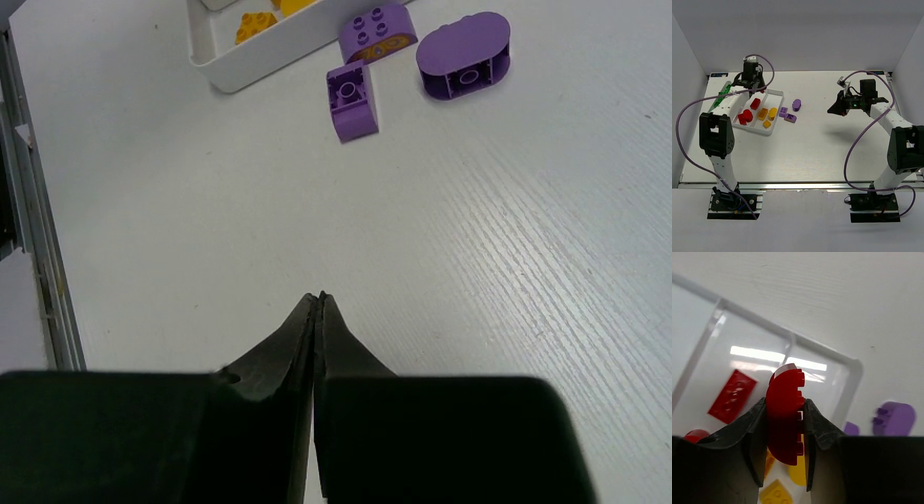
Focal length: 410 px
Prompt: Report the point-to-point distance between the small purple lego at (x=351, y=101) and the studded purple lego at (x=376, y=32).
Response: around 63 mm

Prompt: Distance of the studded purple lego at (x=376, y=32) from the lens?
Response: around 320 mm

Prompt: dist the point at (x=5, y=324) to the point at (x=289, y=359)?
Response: around 494 mm

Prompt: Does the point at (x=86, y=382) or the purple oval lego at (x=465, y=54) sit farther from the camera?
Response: the purple oval lego at (x=465, y=54)

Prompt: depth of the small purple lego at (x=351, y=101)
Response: around 312 mm

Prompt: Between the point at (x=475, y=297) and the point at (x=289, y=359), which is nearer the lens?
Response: the point at (x=289, y=359)

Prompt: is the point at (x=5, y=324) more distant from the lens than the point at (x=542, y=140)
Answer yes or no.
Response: yes

